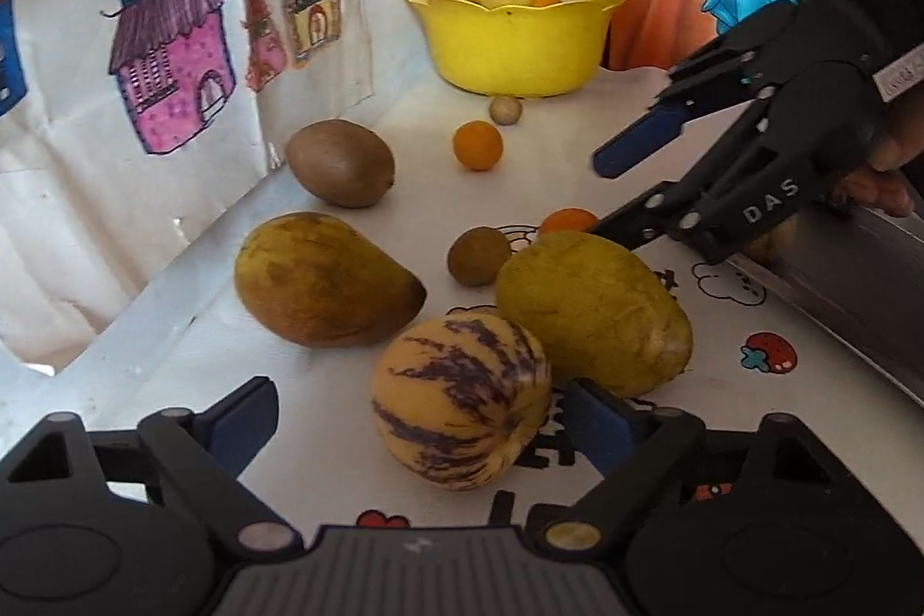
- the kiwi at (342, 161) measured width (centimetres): 6.6
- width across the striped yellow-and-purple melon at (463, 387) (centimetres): 4.9
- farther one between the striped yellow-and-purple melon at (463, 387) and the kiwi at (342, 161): kiwi
